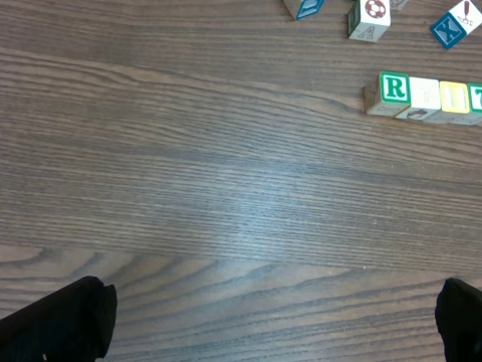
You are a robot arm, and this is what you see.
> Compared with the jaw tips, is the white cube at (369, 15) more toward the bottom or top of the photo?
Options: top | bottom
top
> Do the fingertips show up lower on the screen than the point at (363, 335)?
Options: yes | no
no
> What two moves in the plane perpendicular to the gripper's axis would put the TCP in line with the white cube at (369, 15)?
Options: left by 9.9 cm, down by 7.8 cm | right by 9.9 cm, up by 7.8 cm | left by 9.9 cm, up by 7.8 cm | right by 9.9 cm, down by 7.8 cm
right by 9.9 cm, up by 7.8 cm
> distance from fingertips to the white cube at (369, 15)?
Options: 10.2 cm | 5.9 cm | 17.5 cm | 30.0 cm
30.0 cm
